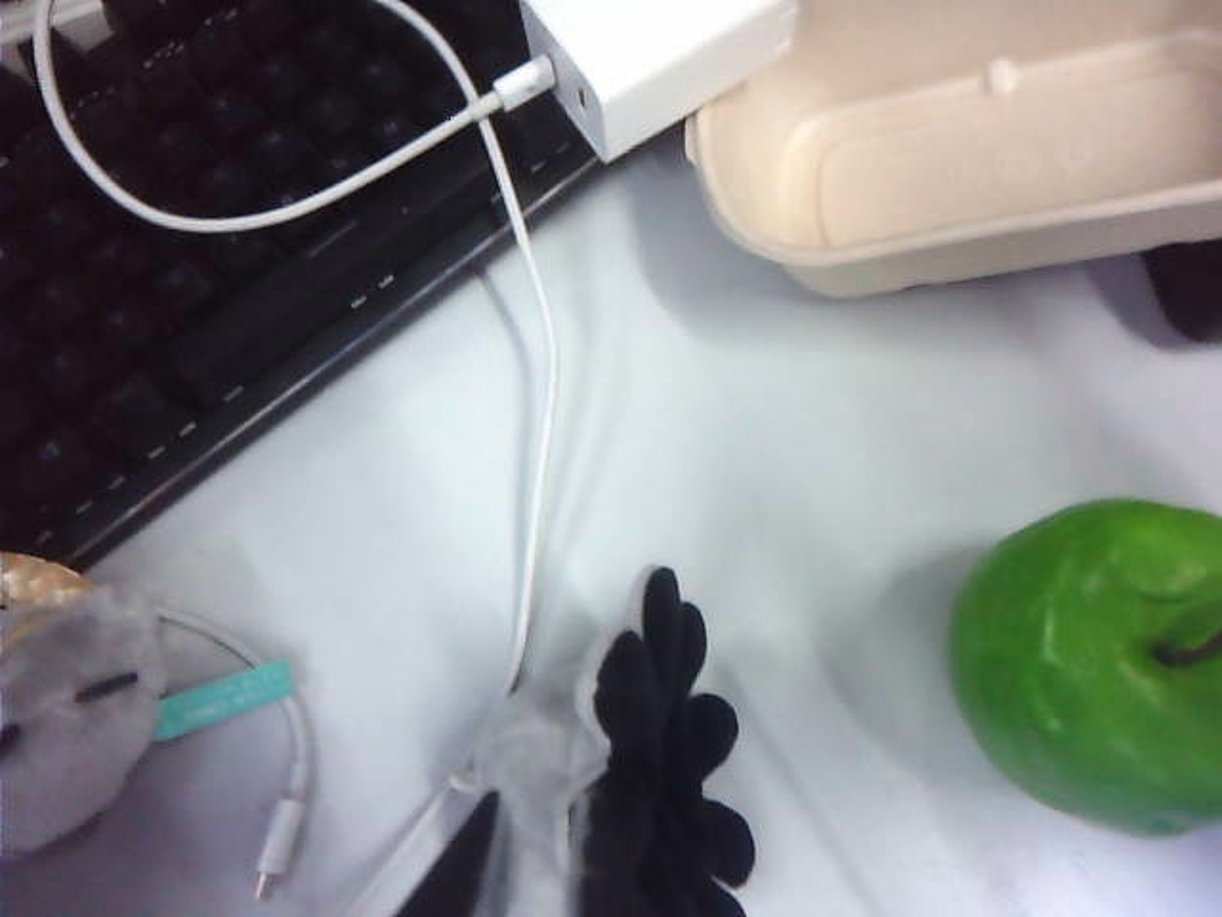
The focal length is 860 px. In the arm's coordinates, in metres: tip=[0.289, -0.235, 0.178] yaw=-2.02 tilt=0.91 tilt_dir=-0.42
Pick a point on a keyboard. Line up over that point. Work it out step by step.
Keyboard: pixel (191, 306)
Going straight down, the gripper lands at: (605, 821)
Gap right in the picture ≈ -0.117 m
Gap up in the picture ≈ 0.129 m
Picture right, in the arm's axes = (cos(yaw), sin(yaw)) = (cos(-2.02), sin(-2.02)) = (-0.434, -0.901)
Picture up, in the arm's axes = (-sin(yaw), cos(yaw)) = (0.901, -0.434)
Move = gap right × picture right + gap up × picture up = -0.117 × (-0.434, -0.901) + 0.129 × (0.901, -0.434) = (0.167, 0.049) m
Goal = tip + move = (0.289, -0.235) + (0.167, 0.049) = (0.456, -0.186) m
Length of the move = √(0.167² + 0.049²) = 0.174 m
Lined up before the move (within 0.02 m)? 0.174 ≥ 0.02, so no
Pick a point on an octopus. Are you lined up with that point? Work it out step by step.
Octopus: pixel (659, 784)
Going straight down, the gripper lands at: (605, 821)
Gap right in the picture ≈ 0.014 m
Gap up in the picture ≈ 0.007 m
Picture right, in the arm's axes = (cos(yaw), sin(yaw)) = (cos(-2.02), sin(-2.02)) = (-0.434, -0.901)
Picture up, in the arm's axes = (-sin(yaw), cos(yaw)) = (0.901, -0.434)
Move = gap right × picture right + gap up × picture up = 0.014 × (-0.434, -0.901) + 0.007 × (0.901, -0.434) = (0.000, -0.016) m
Goal = tip + move = (0.289, -0.235) + (0.000, -0.016) = (0.289, -0.251) m
Length of the move = √(0.000² + (-0.016)²) = 0.016 m
Lined up (within 0.02 m)? 0.016 < 0.02, so yes
